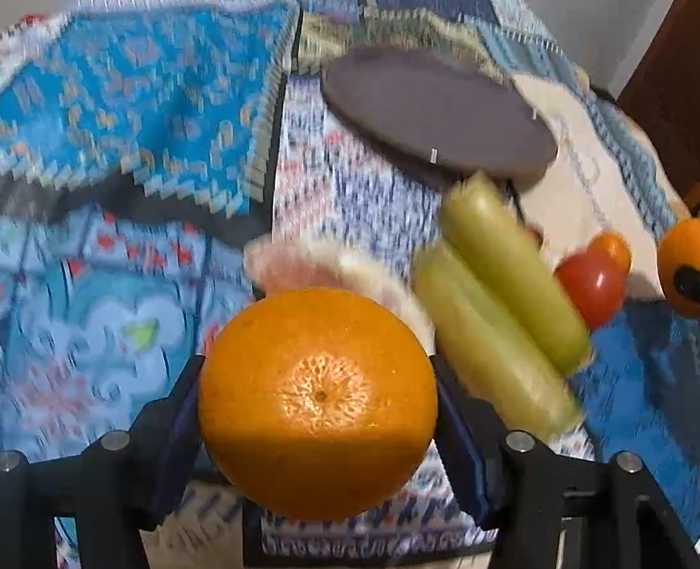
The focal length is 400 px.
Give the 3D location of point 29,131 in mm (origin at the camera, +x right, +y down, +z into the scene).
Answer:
(-200, -93, 174)

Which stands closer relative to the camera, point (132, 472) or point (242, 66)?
point (132, 472)

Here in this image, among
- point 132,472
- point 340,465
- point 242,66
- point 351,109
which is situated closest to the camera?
point 132,472

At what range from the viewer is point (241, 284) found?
7.15 inches

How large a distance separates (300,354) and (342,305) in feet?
0.061

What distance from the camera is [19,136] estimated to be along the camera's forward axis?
0.559 feet

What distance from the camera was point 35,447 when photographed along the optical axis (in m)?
0.123

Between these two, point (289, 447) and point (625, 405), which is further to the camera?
point (625, 405)

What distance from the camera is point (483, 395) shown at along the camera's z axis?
16.5cm

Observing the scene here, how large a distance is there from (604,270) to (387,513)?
0.556ft

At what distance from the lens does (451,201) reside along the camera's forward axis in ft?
0.603

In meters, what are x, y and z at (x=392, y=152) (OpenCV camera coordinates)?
(0.029, -0.088, 0.254)

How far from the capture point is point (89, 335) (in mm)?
148

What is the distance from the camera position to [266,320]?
10.0 centimetres

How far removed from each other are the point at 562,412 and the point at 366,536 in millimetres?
96

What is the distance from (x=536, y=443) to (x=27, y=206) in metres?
0.261

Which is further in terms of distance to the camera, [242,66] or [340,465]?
[242,66]

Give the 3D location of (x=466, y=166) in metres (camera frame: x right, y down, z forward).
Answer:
(0.074, -0.072, 0.232)

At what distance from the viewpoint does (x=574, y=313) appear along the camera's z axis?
0.577 ft

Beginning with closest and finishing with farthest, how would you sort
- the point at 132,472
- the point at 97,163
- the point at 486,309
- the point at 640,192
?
the point at 132,472, the point at 486,309, the point at 97,163, the point at 640,192

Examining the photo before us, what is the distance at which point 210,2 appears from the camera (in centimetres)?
32.5

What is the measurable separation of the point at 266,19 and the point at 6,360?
35.3 cm

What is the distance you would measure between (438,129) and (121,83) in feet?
0.761
